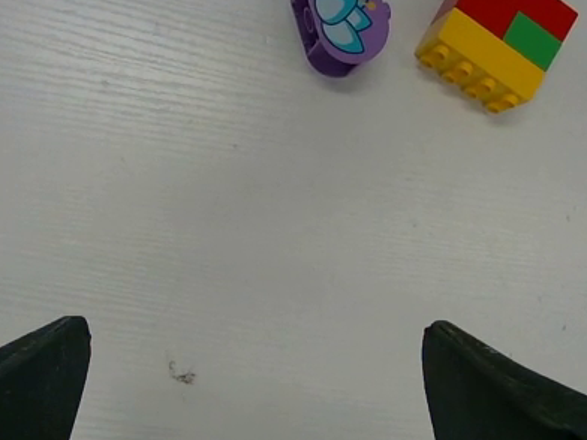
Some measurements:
Which direction, right or left as seen by the camera, moves the purple lego at (x=343, y=15) horizontally farther from the yellow brick at (x=469, y=57)?
left

If the robot turned its wrist camera as little as possible so that the yellow brick at (x=469, y=57) just slipped out of view, would it turn right or left?
left

